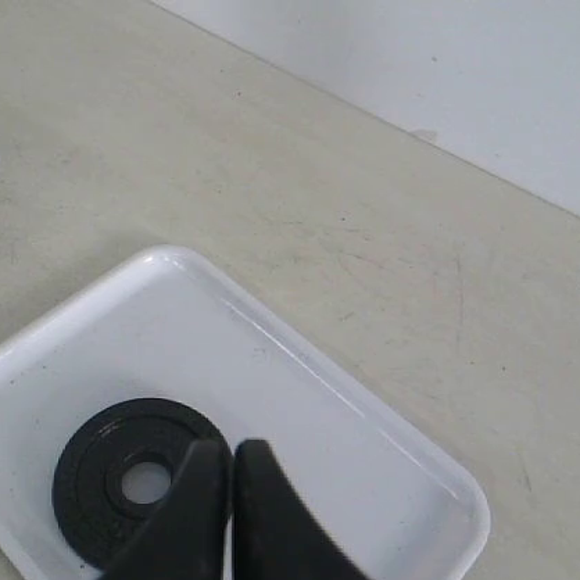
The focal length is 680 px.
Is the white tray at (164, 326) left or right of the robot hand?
left
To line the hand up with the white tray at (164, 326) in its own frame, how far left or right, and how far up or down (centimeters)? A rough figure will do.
left 4, down 9
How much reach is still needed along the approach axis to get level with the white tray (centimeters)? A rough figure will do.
29
